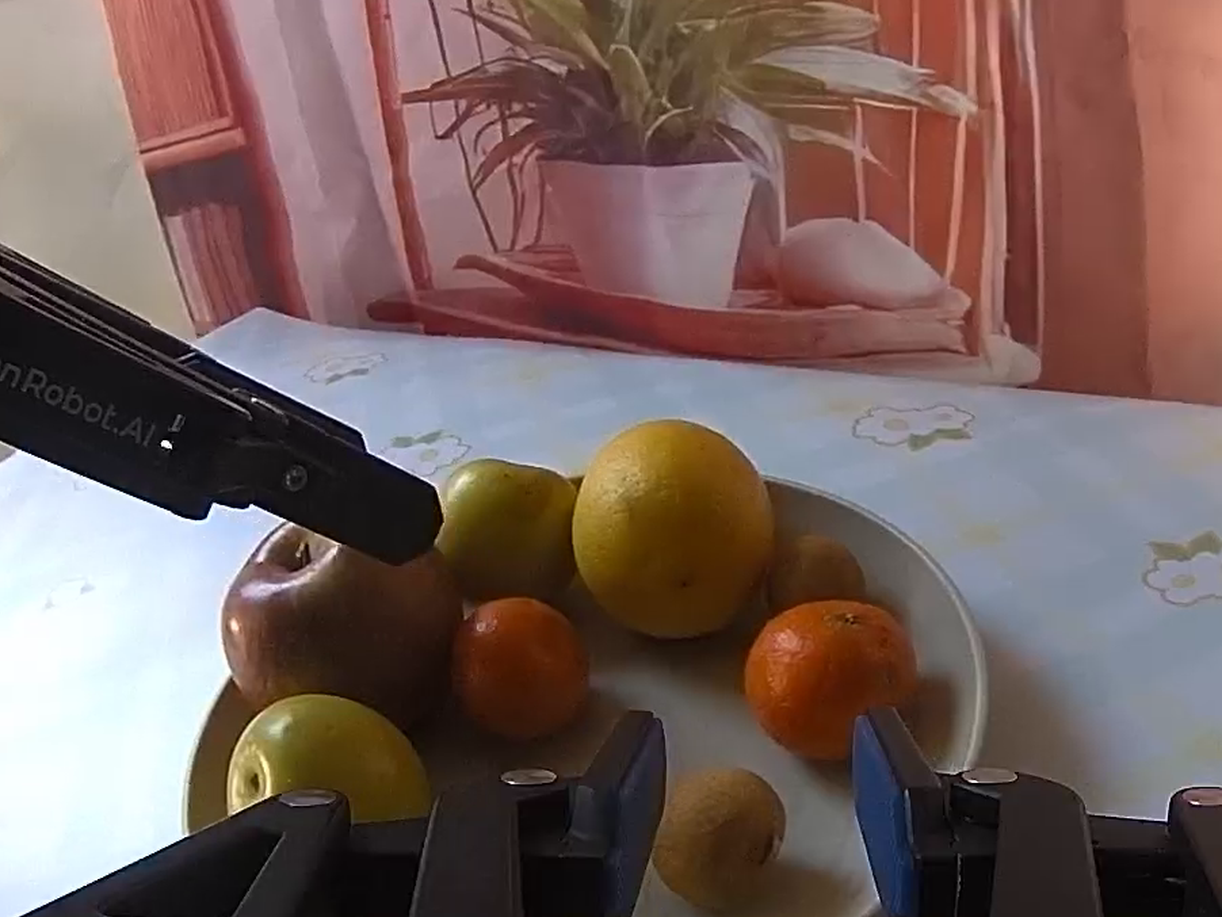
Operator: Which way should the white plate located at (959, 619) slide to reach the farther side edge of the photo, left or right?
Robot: Left
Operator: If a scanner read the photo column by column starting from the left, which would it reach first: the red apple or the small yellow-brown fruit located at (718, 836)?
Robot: The red apple
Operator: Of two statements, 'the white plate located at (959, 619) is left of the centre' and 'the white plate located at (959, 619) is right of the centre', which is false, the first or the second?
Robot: The first
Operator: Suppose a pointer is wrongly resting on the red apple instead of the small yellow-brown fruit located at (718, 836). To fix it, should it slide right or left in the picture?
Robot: Right
